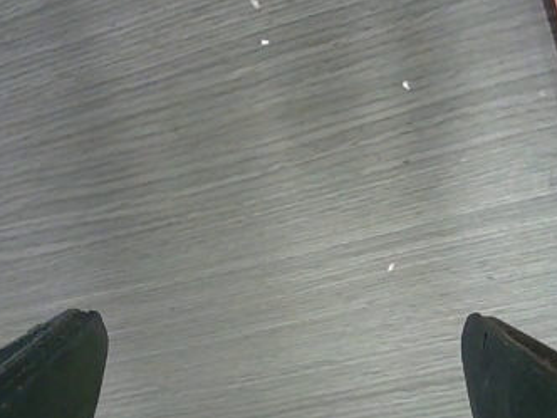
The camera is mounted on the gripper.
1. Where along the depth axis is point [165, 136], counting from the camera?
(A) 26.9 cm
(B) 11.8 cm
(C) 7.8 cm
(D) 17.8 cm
A
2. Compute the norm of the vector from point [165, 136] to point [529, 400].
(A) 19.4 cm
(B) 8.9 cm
A
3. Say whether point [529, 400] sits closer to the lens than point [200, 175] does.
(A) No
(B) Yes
B
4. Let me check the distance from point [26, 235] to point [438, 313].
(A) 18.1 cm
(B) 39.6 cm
A
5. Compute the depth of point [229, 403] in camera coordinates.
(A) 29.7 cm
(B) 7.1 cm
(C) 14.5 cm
A
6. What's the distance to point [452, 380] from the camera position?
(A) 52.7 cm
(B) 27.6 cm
B
